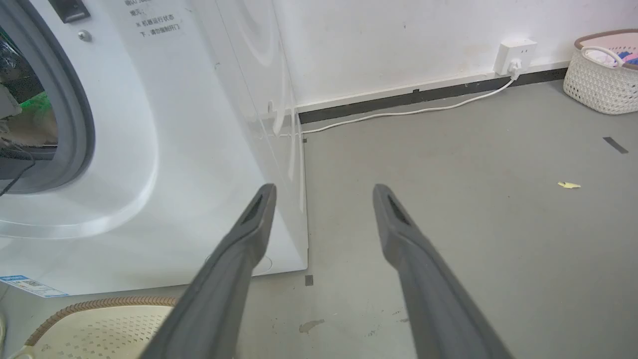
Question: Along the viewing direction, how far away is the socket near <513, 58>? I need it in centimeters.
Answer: 70.3 cm.

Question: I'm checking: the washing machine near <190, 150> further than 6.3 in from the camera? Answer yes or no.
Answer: Yes.

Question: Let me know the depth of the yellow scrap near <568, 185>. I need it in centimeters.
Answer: 52.3 cm.

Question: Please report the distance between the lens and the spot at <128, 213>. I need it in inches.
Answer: 12.5 in.

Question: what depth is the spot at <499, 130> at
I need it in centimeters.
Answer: 66.9 cm.

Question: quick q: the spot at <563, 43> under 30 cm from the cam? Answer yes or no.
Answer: No.

